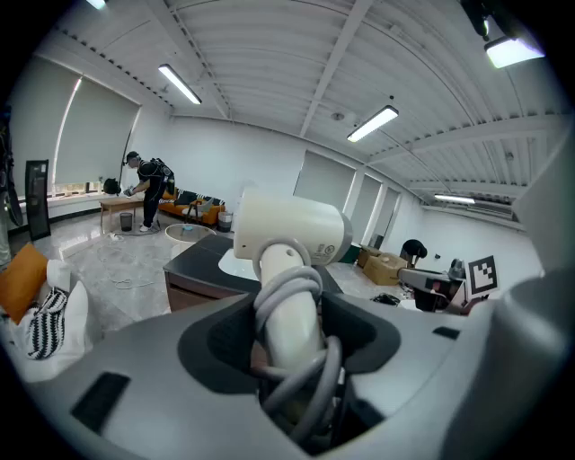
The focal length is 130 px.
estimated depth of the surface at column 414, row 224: 3867 millimeters
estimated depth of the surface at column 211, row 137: 2750 millimeters
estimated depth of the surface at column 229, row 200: 3183 millimeters
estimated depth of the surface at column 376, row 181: 3526 millimeters
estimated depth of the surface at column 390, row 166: 3000 millimeters
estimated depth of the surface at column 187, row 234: 1391 millimeters
